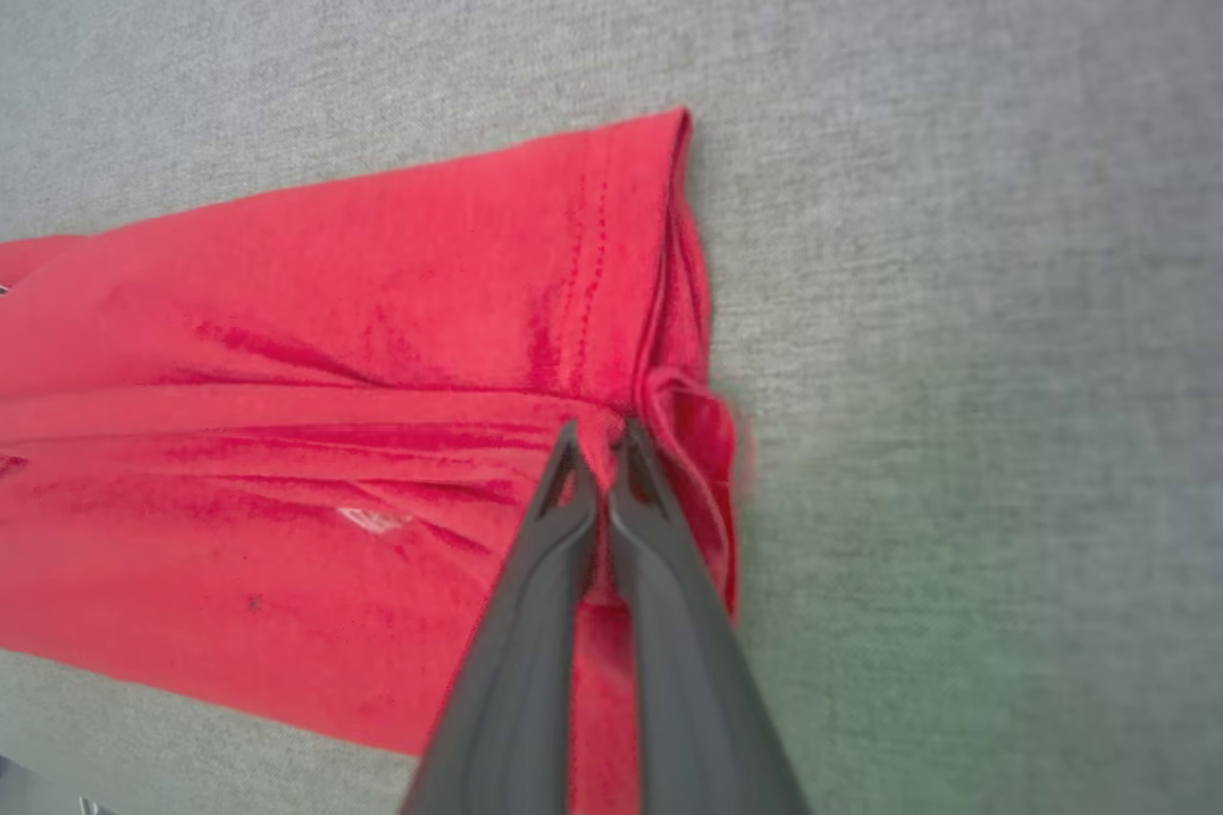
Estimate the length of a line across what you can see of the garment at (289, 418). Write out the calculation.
True span ≈ 13.7 cm
Opposite edges: (248, 198), (349, 738)
Apparent span = √((349 - 248)² + (738 - 198)²) = 549 px
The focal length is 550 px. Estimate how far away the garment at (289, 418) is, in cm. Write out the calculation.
Depth = focal length × true span / apparent span = 550 × 13.7 / 549 = 13.7 cm
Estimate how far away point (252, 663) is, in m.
0.141
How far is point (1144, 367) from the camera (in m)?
0.083
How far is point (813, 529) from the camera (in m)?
0.098
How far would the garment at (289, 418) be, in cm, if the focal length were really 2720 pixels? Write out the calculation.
Depth = focal length × true span / apparent span = 2720 × 13.7 / 549 = 67.9 cm
